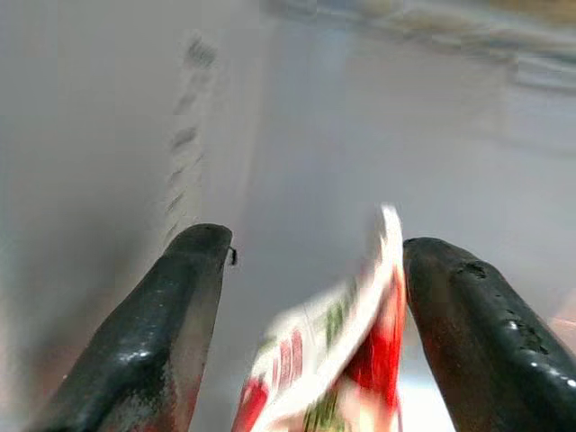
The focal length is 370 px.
the spot at [396, 333] observed depth: 91 mm
more distant: the spot at [553, 351] or the spot at [409, 284]: the spot at [409, 284]
the spot at [420, 251] depth: 88 mm
